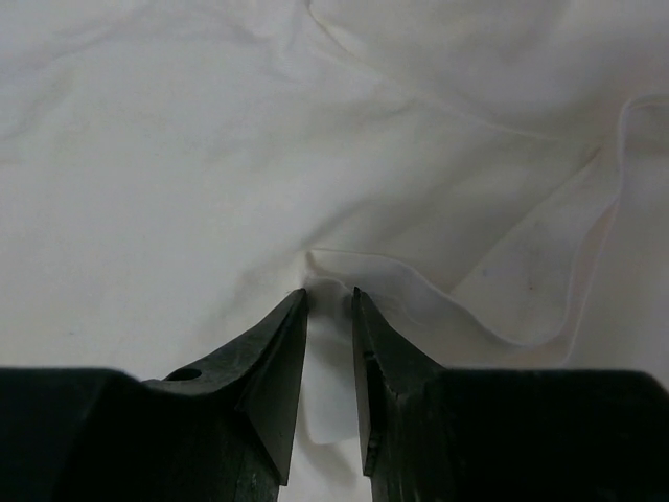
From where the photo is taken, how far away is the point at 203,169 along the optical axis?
0.14 meters

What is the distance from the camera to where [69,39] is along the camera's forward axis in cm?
13.9

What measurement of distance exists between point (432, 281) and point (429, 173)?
0.04 metres

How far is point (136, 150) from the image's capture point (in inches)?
5.73

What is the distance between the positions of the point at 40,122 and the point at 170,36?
6.1 centimetres

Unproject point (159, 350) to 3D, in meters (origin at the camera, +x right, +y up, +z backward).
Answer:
(-0.075, -0.042, -0.167)

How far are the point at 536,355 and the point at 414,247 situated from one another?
58 mm

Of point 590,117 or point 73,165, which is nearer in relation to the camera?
point 590,117

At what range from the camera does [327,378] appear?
15.7 centimetres

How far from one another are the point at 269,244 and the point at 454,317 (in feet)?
0.23

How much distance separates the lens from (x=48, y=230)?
160 mm

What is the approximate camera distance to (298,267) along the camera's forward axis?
14.6 centimetres

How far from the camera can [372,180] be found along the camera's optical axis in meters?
0.13

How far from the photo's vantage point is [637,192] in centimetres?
12.5

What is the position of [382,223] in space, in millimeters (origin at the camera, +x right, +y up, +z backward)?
(13, 9, -138)

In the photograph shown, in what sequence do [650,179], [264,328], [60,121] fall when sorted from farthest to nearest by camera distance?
1. [60,121]
2. [650,179]
3. [264,328]

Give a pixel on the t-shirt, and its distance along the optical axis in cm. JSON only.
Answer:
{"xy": [188, 157], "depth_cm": 14.3}

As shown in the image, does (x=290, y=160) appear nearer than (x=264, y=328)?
No
